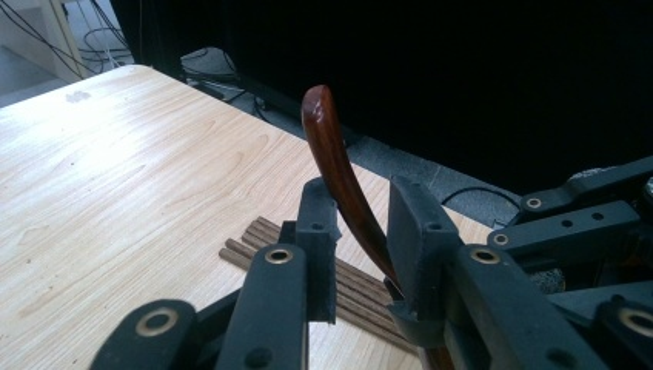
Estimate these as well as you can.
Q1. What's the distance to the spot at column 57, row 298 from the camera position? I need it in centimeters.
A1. 22.8 cm

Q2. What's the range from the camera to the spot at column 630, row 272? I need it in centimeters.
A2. 12.2 cm

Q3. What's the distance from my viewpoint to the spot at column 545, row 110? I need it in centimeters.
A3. 92.2 cm

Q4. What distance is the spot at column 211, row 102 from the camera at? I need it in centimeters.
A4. 42.1 cm

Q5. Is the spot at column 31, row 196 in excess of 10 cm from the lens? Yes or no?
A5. yes

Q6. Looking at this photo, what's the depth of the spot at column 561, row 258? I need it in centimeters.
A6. 12.2 cm

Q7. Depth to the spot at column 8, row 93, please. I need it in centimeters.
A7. 130.3 cm

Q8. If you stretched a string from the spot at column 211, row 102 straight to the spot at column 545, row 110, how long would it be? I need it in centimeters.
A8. 91.1 cm

